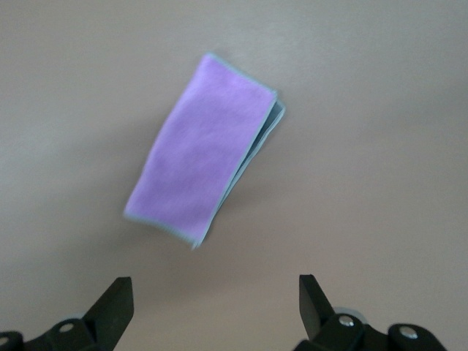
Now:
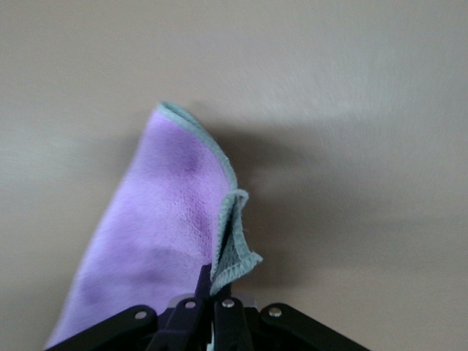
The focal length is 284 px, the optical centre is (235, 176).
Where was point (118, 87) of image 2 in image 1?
[152, 31]
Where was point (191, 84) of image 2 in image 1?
[194, 23]
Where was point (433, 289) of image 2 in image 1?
[336, 111]
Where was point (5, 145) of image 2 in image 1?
[88, 80]
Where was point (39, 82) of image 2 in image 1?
[103, 36]
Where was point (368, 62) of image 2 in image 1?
out of view
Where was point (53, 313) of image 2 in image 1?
[135, 179]
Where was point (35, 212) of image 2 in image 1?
[114, 118]
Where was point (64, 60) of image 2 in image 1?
[117, 20]
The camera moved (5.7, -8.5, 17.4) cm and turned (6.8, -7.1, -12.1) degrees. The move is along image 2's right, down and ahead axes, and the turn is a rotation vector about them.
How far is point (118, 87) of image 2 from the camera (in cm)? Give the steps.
Same point in image 1: (152, 31)
Lens distortion: small
Without the rotation = (152, 31) rotated by (-6.8, 7.1, 12.1) degrees = (218, 64)
Shift in x = 218 - 118 = 100 px
Pixels from centre = 218 - 235 = -17 px
Depth = (focal length × move right - pixels from centre × move ahead) / shift = (284 × 5.7 - (-17) × 17.4) / 100 = (1618.8 - (-295.8)) / 100 = 1914.6 / 100 = 19.1 cm
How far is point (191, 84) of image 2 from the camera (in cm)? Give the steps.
Same point in image 1: (194, 23)
Lens distortion: small
Without the rotation = (194, 23) rotated by (-6.8, 7.1, 12.1) degrees = (258, 63)
Shift in x = 258 - 191 = 67 px
Pixels from centre = 258 - 235 = 23 px
Depth = (focal length × move right - pixels from centre × move ahead) / shift = (284 × 5.7 - 23 × 17.4) / 67 = (1618.8 - 400.2) / 67 = 1218.6 / 67 = 18.2 cm
